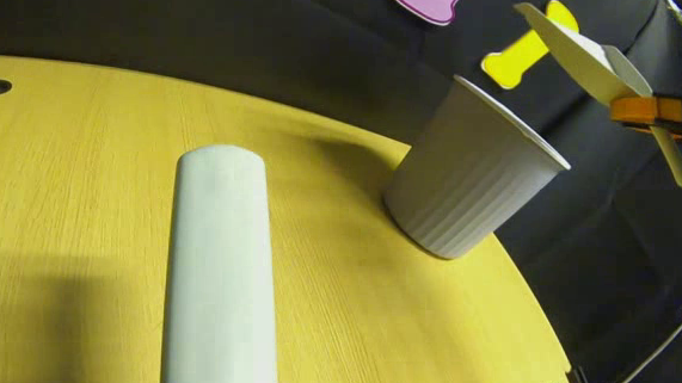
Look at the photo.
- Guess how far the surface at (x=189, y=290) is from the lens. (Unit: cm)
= 10.4
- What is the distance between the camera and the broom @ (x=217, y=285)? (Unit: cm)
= 10.8
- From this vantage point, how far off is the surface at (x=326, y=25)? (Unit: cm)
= 54.6
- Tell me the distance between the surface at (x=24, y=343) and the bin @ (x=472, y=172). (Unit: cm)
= 47.8
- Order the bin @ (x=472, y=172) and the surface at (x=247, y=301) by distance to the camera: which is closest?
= surface at (x=247, y=301)
